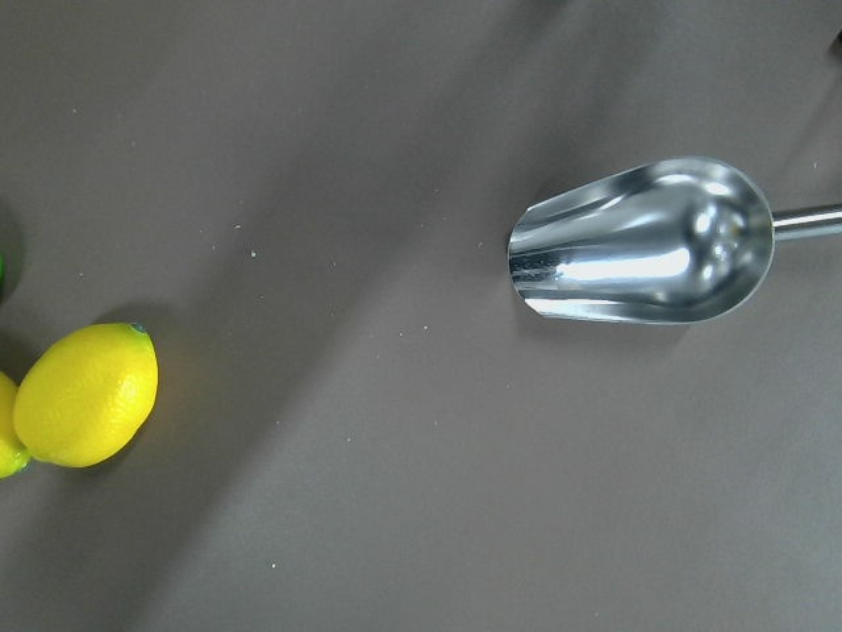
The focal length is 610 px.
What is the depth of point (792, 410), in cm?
39.7
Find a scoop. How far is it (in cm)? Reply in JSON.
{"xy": [665, 242], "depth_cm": 36.7}
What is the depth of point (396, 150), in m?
0.38
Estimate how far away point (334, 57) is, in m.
0.38
